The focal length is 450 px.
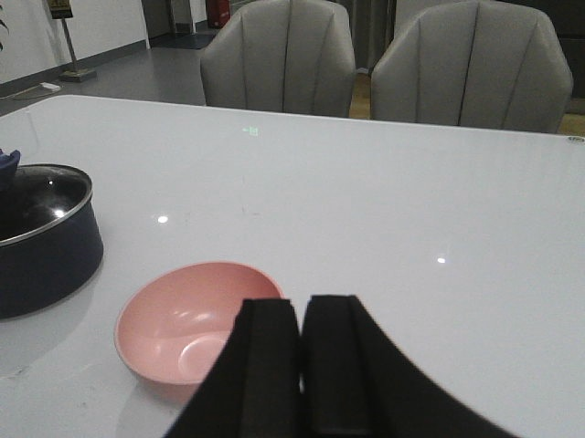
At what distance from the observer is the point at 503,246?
52.6cm

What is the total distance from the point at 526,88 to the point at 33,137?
1120 millimetres

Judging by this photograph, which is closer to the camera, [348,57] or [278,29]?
[348,57]

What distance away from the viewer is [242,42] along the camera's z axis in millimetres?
1395

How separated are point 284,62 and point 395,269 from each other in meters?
1.066

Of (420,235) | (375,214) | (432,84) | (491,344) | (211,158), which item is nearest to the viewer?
(491,344)

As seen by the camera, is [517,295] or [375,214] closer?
[517,295]

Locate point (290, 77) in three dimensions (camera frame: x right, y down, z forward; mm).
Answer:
(2, -412, 1413)

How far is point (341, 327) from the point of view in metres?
0.096

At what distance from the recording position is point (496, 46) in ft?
3.840

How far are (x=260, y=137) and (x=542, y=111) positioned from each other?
2.382ft

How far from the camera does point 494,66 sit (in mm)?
1179

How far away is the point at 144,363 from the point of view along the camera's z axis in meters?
0.359

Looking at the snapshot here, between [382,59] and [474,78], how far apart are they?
0.835 feet

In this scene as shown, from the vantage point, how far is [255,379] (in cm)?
7.8

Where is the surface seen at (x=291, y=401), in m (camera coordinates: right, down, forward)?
(0.000, 0.032, 0.074)

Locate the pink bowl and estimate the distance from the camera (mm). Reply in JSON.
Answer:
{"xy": [193, 319], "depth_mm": 402}

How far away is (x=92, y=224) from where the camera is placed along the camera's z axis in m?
0.480
